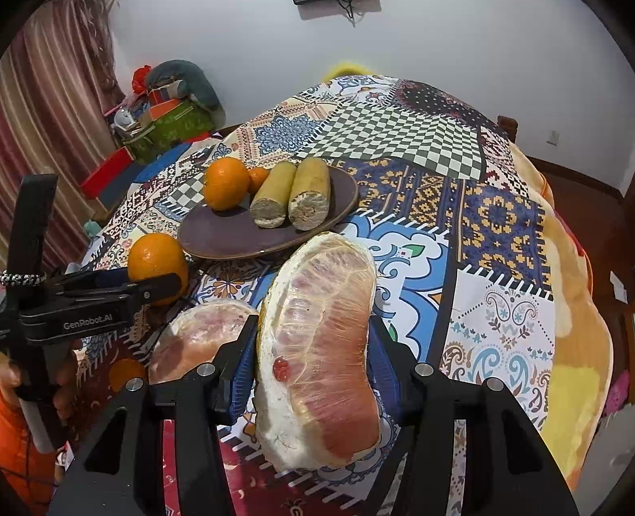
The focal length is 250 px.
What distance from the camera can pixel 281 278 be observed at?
11.5cm

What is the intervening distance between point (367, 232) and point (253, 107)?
5.179 ft

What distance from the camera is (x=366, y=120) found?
379 mm

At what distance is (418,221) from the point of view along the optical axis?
204 mm

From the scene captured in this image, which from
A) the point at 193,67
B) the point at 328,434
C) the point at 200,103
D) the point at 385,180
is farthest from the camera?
the point at 200,103

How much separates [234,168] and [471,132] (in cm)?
38.4

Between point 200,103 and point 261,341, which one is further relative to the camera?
point 200,103

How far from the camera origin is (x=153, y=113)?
1.072 meters

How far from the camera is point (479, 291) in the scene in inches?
5.93

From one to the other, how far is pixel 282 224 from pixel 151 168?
966 mm

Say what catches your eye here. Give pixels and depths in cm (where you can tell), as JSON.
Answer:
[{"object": "film-wrapped pink pomelo wedge", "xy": [324, 349]}, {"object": "smaller orange", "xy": [257, 178], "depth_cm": 28.4}, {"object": "cushion", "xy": [196, 83], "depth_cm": 115.9}, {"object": "patchwork cloth", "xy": [500, 220], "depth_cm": 19.5}]

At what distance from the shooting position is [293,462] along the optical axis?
7.4 centimetres

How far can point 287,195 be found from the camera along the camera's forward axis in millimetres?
227

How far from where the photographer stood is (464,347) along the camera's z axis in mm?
131

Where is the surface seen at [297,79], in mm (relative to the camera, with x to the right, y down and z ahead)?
(-108, -1022, 1158)

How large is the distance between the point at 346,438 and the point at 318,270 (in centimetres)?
7.6

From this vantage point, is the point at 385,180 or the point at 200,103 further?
the point at 200,103

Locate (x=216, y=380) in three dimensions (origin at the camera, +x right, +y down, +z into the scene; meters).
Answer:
(-0.033, 0.040, 0.071)
